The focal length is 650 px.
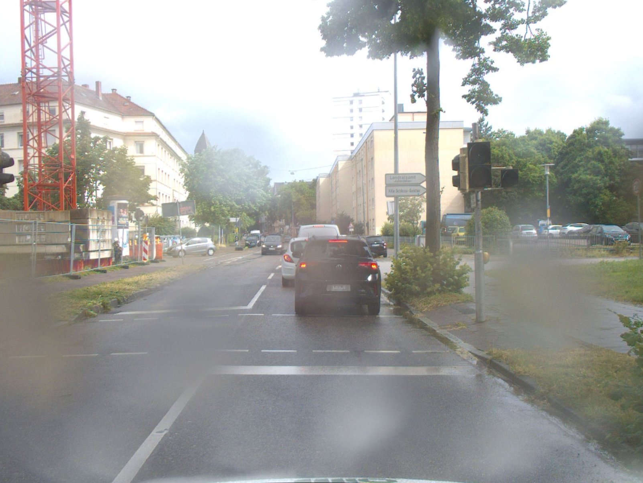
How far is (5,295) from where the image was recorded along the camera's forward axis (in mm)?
17096

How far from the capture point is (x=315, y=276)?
12.8 m

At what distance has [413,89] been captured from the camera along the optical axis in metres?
15.5

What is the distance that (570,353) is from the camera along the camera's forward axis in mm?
7668

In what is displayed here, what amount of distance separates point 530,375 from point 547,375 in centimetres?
24

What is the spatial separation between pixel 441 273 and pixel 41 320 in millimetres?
8644

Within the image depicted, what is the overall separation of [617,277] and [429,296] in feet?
17.7

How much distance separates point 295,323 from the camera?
1224 cm

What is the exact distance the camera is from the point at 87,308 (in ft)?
45.9

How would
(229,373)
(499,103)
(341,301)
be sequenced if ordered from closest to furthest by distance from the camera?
(229,373) → (341,301) → (499,103)

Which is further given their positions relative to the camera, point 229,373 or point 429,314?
point 429,314

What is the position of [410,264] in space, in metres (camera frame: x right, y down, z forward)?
(2.11, 0.51, 15.33)

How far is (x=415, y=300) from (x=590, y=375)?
20.9ft

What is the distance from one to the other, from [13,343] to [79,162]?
34.3m

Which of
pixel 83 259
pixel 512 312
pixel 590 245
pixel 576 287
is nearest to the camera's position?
pixel 512 312

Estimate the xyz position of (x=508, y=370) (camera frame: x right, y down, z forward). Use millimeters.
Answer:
(2147, 1413, 7485)

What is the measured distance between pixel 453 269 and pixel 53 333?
28.6 feet

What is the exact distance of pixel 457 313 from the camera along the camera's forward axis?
12.3 metres

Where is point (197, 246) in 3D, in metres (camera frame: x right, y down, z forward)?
(-9.79, 0.34, 51.26)

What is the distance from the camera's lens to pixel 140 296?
1867cm

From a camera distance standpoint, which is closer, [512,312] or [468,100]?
[512,312]

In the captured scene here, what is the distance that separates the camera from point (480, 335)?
395 inches

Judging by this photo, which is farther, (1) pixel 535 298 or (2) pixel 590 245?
(2) pixel 590 245
